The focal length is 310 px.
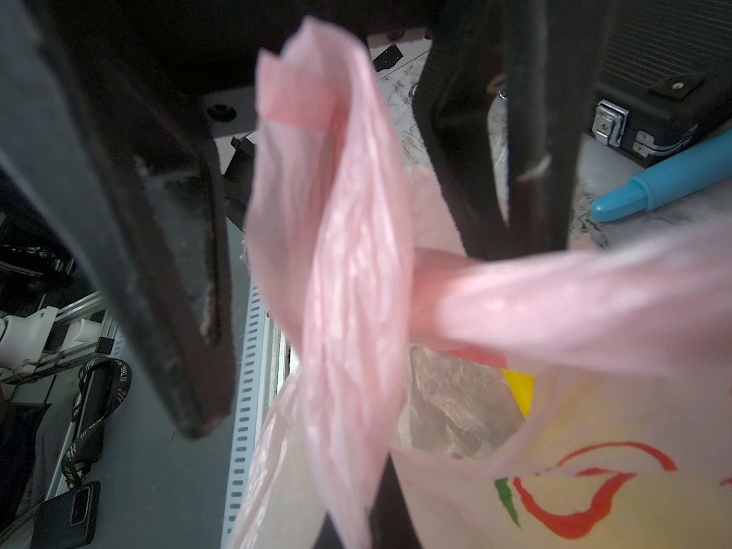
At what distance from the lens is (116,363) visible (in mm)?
564

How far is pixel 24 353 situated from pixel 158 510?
0.591 metres

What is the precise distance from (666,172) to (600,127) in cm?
6.7

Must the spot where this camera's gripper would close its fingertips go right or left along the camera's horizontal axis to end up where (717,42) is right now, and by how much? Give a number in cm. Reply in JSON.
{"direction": "right", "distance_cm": 27.7}

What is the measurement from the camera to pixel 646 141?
0.263 metres

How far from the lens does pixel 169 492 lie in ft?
1.370

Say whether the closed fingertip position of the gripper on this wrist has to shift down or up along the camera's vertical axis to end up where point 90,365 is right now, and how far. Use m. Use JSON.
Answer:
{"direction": "down", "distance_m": 0.103}

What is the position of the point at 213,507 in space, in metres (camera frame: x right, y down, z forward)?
(-0.185, 0.264, 0.377)

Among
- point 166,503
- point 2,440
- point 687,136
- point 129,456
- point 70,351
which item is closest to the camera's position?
point 687,136

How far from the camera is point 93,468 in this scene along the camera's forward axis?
510 mm

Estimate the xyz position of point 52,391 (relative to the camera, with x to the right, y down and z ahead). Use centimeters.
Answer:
(-78.6, 27.5, 77.4)

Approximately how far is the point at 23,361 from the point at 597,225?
3.609 feet

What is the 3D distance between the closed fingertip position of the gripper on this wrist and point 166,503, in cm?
47.6

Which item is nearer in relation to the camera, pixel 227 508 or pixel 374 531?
pixel 374 531

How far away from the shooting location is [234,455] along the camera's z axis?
1.274 ft

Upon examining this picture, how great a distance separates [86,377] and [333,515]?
712 mm

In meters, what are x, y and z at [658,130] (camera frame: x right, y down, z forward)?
(0.239, -0.109, 0.248)

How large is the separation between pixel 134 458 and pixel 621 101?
0.733 m

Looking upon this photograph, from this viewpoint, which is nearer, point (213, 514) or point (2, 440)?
point (213, 514)

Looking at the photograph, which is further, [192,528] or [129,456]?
[129,456]

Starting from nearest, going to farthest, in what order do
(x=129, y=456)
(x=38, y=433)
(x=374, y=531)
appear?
(x=374, y=531)
(x=129, y=456)
(x=38, y=433)

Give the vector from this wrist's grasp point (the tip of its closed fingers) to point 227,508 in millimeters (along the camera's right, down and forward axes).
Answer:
(-165, 208, 271)

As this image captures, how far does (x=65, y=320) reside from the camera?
747 millimetres

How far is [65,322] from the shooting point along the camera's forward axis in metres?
0.745

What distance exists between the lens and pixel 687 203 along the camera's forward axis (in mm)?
262

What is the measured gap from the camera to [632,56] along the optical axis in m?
0.269
